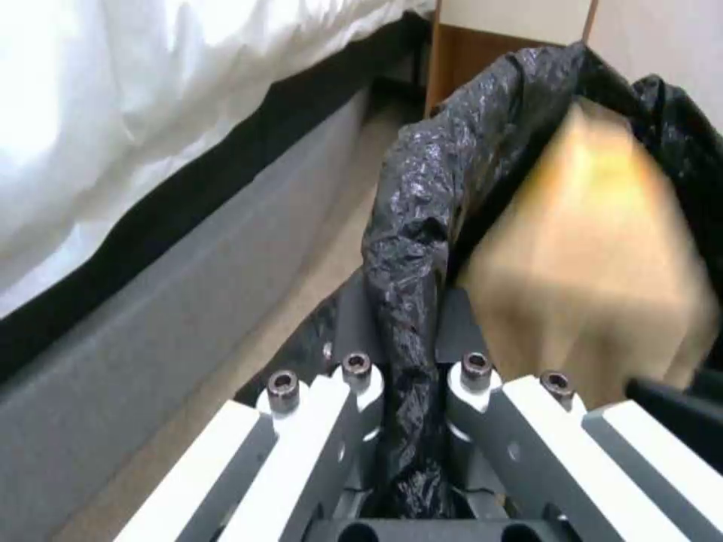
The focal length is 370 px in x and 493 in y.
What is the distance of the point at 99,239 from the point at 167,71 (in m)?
0.13

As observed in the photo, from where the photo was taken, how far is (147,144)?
1.139ft

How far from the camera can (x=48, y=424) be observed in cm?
36.4

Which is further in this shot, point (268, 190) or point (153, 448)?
point (268, 190)

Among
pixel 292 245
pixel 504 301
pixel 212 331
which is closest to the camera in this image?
pixel 504 301

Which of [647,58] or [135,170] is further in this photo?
[647,58]

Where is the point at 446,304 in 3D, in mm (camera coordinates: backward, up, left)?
(-112, -7, -25)

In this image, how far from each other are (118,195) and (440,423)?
35.1 cm

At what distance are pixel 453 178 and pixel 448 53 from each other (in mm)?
1180

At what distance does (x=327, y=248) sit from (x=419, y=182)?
69.7cm

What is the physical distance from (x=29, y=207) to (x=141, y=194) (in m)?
0.12

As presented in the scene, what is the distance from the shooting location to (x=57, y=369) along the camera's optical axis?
1.167 ft

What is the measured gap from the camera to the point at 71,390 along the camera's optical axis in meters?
0.38

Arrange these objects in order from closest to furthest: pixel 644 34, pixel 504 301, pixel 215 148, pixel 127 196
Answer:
pixel 504 301, pixel 127 196, pixel 215 148, pixel 644 34

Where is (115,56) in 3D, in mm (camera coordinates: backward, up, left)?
(-285, 127, 191)

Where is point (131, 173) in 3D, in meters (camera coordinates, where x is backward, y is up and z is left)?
(-0.345, 0.071, 0.217)

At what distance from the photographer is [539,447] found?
68 millimetres

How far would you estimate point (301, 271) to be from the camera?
747 millimetres

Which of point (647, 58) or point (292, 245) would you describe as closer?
point (292, 245)

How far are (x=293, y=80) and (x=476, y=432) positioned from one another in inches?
23.41

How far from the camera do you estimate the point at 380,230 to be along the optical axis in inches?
4.28

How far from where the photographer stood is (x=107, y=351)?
397 mm

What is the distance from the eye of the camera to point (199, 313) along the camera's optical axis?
1.667ft
